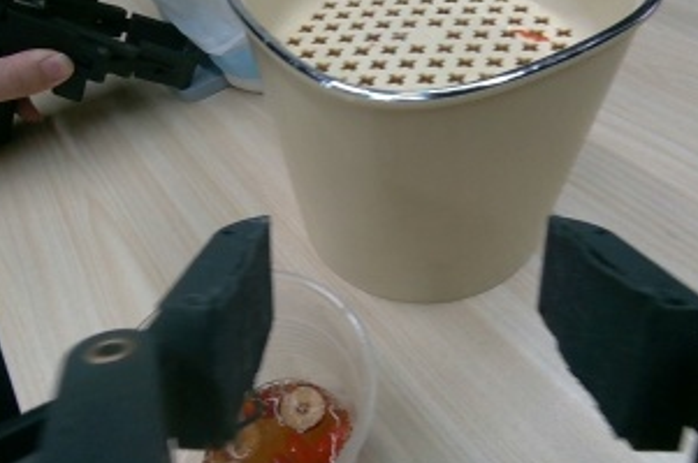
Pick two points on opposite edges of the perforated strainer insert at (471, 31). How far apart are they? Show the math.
Physical span ≈ 12.1 cm
Endpoints: (291, 31), (578, 31)
Apparent span = 578 - 291 = 287 px
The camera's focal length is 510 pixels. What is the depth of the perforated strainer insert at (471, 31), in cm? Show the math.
Distance from the camera = focal length · physical span / apparent span = 510 · 12.1 / 287 = 21.5 cm
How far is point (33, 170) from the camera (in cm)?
32.6
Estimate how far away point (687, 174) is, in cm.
29.0
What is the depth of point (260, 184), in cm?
30.5
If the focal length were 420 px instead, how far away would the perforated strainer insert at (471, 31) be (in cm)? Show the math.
Distance from the camera = focal length · physical span / apparent span = 420 · 12.1 / 287 = 17.7 cm
